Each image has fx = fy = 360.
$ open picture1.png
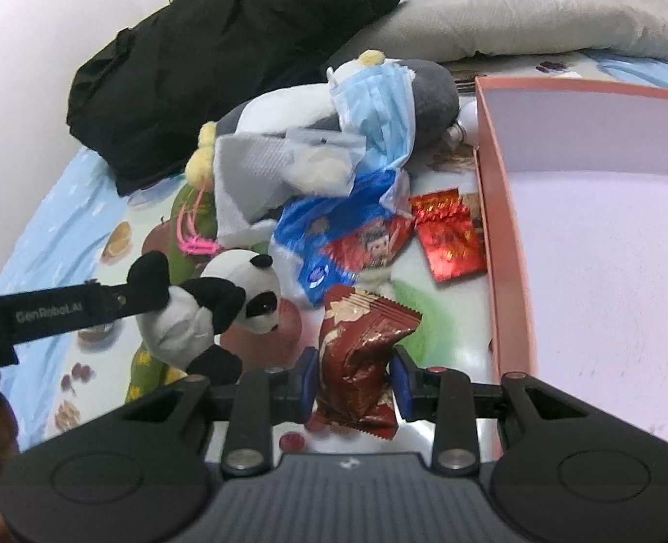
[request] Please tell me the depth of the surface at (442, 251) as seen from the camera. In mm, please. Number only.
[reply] 308
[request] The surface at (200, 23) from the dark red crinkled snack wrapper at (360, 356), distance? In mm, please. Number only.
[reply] 610
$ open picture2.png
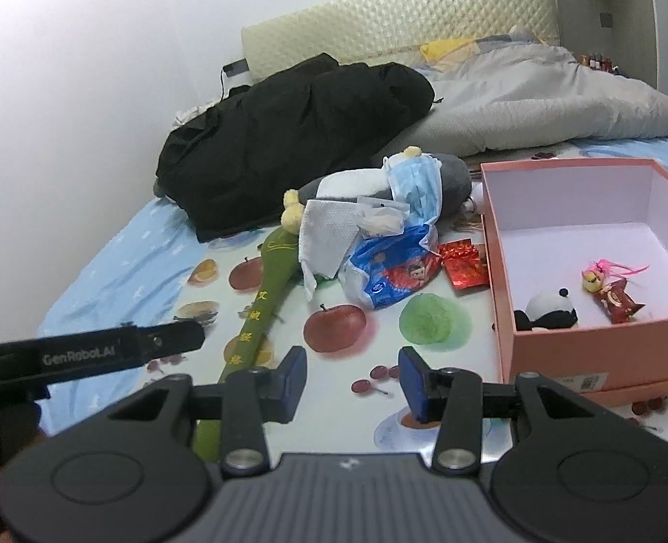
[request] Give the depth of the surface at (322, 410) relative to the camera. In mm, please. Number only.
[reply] 371
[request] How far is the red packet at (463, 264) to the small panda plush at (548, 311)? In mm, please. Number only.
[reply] 173
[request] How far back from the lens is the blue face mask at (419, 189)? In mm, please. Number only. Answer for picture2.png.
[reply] 528
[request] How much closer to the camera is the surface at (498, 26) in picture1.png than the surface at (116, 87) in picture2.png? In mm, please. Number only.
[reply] 968
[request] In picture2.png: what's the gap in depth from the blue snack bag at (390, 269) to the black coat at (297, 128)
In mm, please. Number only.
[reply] 221
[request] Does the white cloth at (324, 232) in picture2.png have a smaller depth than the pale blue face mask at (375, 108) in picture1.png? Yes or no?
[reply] No.
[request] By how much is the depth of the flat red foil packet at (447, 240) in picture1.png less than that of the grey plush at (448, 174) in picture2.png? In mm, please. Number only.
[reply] 230
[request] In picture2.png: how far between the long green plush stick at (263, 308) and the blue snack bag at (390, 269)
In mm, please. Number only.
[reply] 185
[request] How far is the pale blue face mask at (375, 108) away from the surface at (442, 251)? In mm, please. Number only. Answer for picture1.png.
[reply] 157
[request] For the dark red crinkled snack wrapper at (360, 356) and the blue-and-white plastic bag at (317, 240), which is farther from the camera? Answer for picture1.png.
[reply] blue-and-white plastic bag
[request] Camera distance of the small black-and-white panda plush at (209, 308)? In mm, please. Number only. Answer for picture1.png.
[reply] 223
